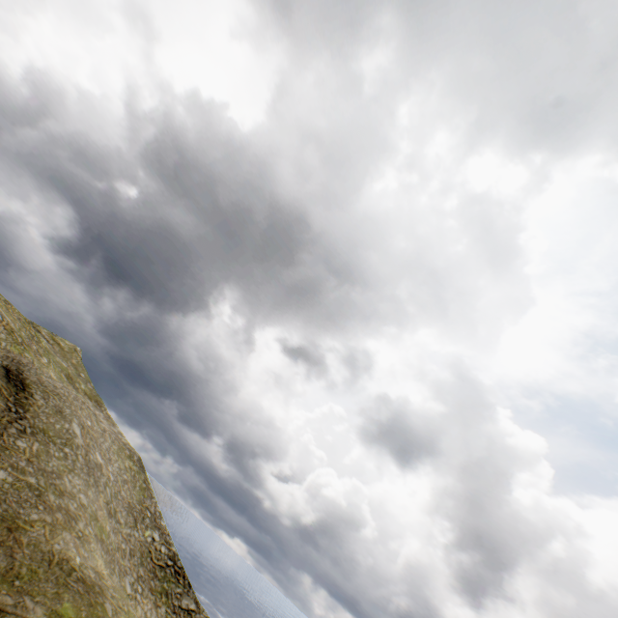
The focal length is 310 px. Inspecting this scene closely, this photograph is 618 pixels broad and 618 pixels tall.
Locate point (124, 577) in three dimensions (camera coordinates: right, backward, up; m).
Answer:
(-17.00, -28.41, -24.72)

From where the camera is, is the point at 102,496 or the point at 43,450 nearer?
the point at 43,450

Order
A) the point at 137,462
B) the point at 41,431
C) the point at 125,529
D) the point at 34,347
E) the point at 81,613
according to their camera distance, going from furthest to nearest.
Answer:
the point at 137,462
the point at 34,347
the point at 125,529
the point at 41,431
the point at 81,613

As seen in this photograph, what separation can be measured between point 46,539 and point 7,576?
3302 mm

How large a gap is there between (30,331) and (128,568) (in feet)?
109

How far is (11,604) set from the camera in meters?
14.2

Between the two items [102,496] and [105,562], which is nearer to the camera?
[105,562]

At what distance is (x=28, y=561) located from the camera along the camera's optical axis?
16484 mm

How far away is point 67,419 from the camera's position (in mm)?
29609

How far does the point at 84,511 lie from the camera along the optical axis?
23984 millimetres

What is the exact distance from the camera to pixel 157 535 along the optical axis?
123ft

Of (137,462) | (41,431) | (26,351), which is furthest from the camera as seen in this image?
(137,462)

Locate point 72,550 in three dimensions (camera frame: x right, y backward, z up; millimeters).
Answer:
(-14780, -19344, -15143)

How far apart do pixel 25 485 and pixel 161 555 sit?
23.3 m

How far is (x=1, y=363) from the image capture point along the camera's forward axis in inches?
1136

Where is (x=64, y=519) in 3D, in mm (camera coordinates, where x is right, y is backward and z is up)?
(-16710, -21094, -14337)

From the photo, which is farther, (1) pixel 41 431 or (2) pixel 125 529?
(2) pixel 125 529

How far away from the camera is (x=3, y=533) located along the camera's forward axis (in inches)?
658

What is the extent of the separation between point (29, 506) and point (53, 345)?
44346 mm

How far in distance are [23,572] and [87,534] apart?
715 cm

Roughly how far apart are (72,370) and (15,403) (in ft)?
103

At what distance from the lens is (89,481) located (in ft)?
92.9

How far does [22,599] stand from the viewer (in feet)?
48.2
